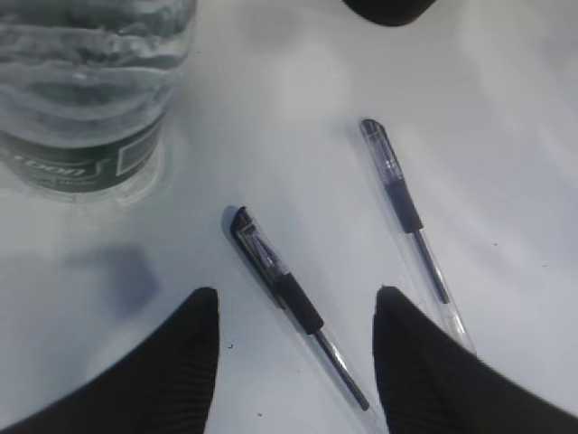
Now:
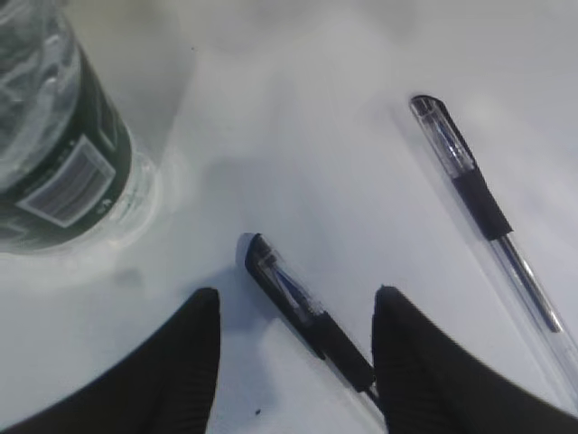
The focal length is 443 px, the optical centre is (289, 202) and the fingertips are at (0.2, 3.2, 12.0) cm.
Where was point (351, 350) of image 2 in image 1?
[306, 302]
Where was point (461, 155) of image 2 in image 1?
[394, 168]
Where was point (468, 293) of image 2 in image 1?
[390, 270]
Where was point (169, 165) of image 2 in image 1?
[171, 142]
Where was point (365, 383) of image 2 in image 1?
[314, 328]
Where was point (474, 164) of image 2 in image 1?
[401, 175]
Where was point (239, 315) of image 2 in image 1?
[221, 269]
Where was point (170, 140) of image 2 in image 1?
[174, 122]
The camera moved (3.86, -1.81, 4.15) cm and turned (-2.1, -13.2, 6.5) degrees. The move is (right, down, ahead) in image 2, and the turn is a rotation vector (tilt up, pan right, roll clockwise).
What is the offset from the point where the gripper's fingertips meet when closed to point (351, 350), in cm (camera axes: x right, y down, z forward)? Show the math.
Same point in image 1: (306, 302)
Lens distortion: small
Without the rotation = (306, 302) rotated by (2.1, 13.2, -6.5) degrees = (421, 280)
Disparity in x = 421 − 351 = 70 px
Pixels from centre = 421 − 289 = 132 px
Depth = (focal length × move right − pixels from centre × move ahead) / disparity = (443 × 3.86 − 132 × 4.15) / 70 = (1709.98 − 547.8) / 70 = 1162.18 / 70 = 16.6 cm
Right of the camera = (x − centre x) × depth / focal length = (351 − 289) × 16.6 / 443 = 2.3 cm
Down from the camera = (y − centre y) × depth / focal length = (350 − 202) × 16.6 / 443 = 5.5 cm
Offset = (right, down, depth) − fingertips = (2.3, 5.5, 16.6) − (0.2, 3.2, 12.0) = (2.1, 2.3, 4.6) cm
Is that point where the fingertips would close? no
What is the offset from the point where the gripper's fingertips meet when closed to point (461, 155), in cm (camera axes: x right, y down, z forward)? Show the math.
Same point in image 1: (394, 168)
Lens distortion: small
Without the rotation = (394, 168) rotated by (2.1, 13.2, -6.5) degrees = (505, 129)
Disparity in x = 505 − 461 = 44 px
Pixels from centre = 505 − 289 = 216 px
Depth = (focal length × move right − pixels from centre × move ahead) / disparity = (443 × 3.86 − 216 × 4.15) / 44 = (1709.98 − 896.4) / 44 = 813.58 / 44 = 18.5 cm
Right of the camera = (x − centre x) × depth / focal length = (461 − 289) × 18.5 / 443 = 7.2 cm
Down from the camera = (y − centre y) × depth / focal length = (155 − 202) × 18.5 / 443 = -2.0 cm
Offset = (right, down, depth) − fingertips = (7.2, -2.0, 18.5) − (0.2, 3.2, 12.0) = (7.0, -5.2, 6.5) cm
Is that point where the fingertips would close? no
